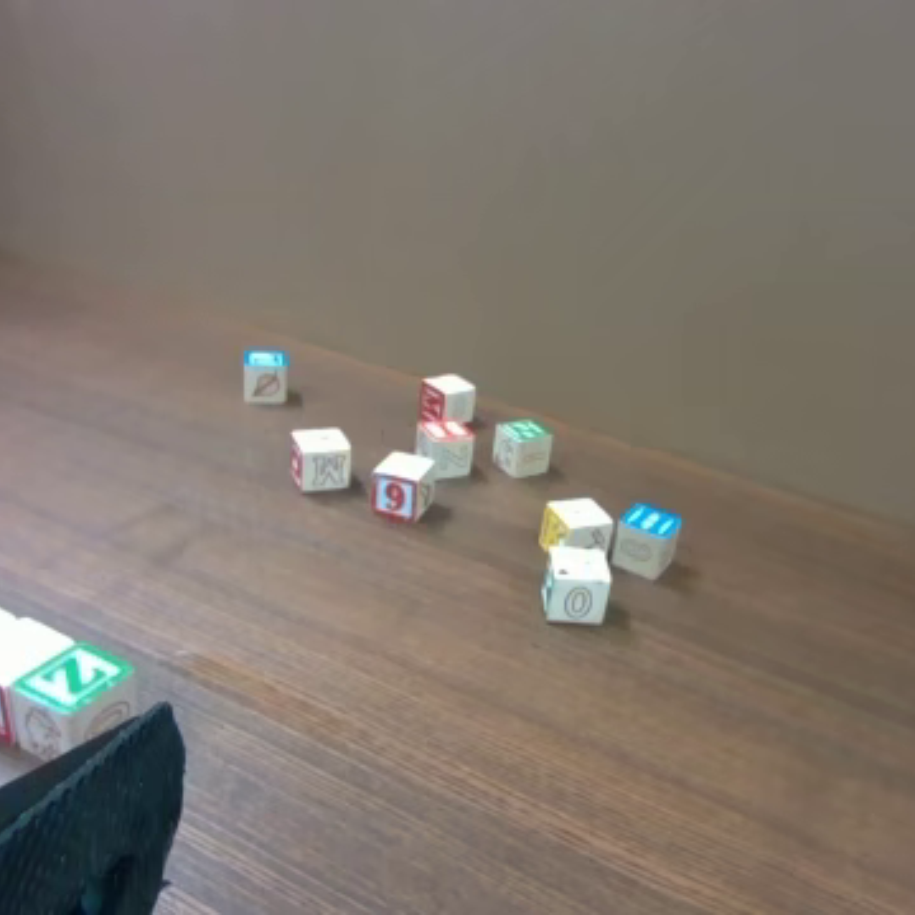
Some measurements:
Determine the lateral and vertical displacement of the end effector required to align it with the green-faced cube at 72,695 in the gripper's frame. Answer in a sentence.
Move 18.5 cm to the left and 13.0 cm down.
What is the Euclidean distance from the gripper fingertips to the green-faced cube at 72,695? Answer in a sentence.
Distance is 27.7 cm.
